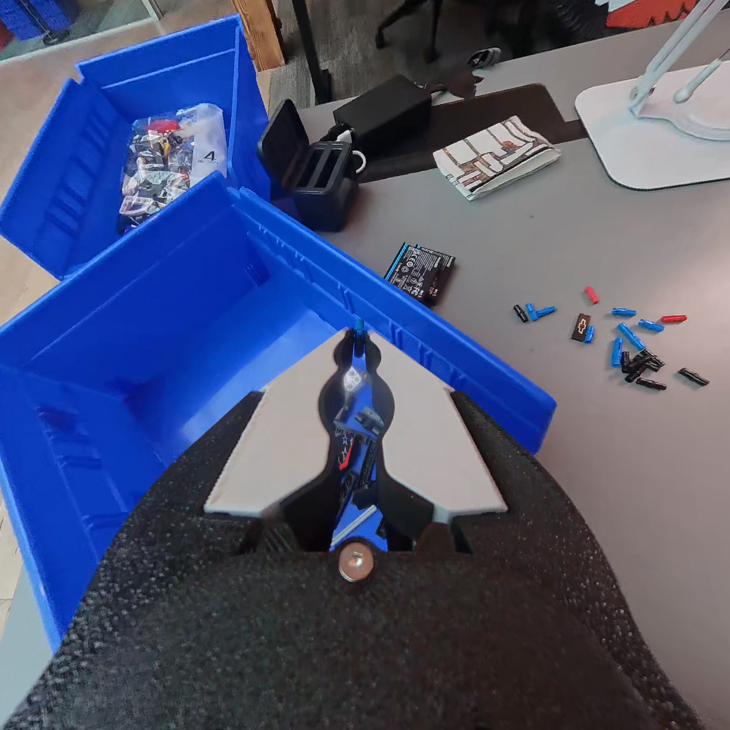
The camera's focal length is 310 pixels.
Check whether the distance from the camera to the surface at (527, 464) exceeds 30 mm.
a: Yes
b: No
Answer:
a
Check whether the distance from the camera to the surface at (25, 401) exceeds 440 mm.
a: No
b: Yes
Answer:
a
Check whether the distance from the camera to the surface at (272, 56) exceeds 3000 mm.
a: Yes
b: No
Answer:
b
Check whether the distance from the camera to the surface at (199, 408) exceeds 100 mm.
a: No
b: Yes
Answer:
b
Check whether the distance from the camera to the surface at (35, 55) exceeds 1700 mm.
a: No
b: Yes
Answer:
b
